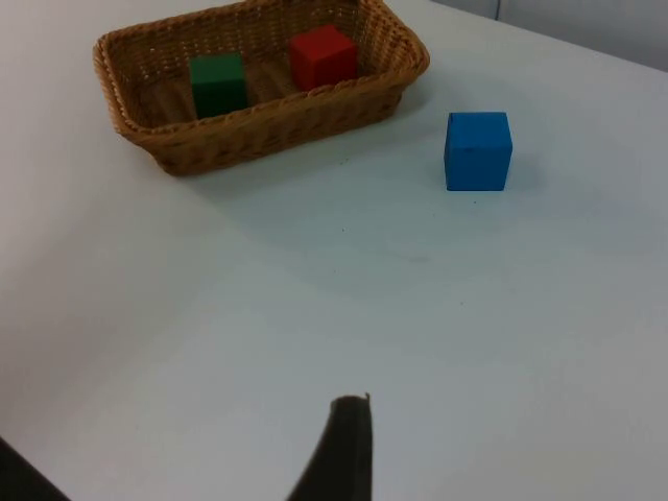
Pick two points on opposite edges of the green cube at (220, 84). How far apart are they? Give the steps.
Actual size ≈ 4.7 cm
Opposite edges: (192, 88), (244, 81)
Apparent size = √((244 − 192)² + (88 − 81)²) = 52 px
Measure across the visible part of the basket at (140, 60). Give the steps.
Actual size ≈ 28.9 cm
Opposite edges: (111, 113), (415, 37)
Apparent size = √((415 − 111)² + (113 − 37)²) = 313 px
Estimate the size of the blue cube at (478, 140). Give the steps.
Actual size ≈ 6.6 cm
Opposite edges: (478, 113), (478, 190)
Apparent size = 190 − 113 = 77 px
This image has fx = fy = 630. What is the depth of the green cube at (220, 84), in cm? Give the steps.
Depth = focal length × actual size ÷ apparent size = 630 × 4.7 ÷ 52 = 56.9 cm
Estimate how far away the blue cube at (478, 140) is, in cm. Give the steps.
Depth = focal length × actual size ÷ apparent size = 630 × 6.6 ÷ 77 = 54.0 cm
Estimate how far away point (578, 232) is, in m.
0.527
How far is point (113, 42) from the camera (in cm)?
62.9
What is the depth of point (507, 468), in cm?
39.8
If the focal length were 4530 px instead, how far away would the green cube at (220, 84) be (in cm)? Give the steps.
Depth = focal length × actual size ÷ apparent size = 4530 × 4.7 ÷ 52 = 409.4 cm
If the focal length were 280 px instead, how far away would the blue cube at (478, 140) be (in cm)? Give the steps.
Depth = focal length × actual size ÷ apparent size = 280 × 6.6 ÷ 77 = 24.0 cm
